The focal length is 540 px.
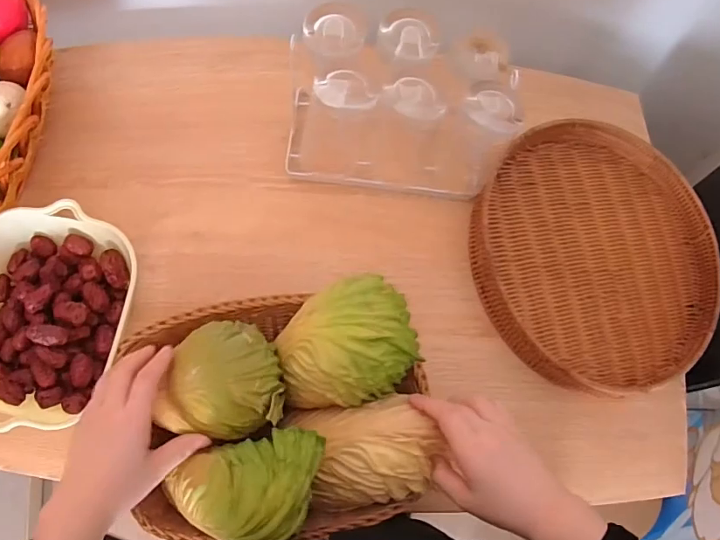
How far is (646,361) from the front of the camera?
60.4 centimetres

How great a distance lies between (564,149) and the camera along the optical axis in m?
0.691

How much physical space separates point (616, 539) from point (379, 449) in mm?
214

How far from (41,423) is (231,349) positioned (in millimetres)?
239

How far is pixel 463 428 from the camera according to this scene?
413 mm

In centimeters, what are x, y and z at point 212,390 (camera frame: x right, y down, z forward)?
(-11.7, 9.5, 40.8)

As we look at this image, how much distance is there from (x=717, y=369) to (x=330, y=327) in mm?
526

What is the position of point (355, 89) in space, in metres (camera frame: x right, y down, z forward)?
(-0.002, -0.173, 0.495)

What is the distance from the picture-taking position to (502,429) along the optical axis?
411 mm

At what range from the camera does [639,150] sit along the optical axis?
0.658m

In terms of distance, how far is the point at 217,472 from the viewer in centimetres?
37.9

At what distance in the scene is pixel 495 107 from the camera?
50.3 centimetres

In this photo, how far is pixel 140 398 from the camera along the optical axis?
15.44 inches

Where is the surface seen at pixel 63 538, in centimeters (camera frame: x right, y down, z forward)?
(-21.5, 19.5, 31.4)

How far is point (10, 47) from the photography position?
0.505 meters

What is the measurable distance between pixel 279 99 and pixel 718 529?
1.191 m
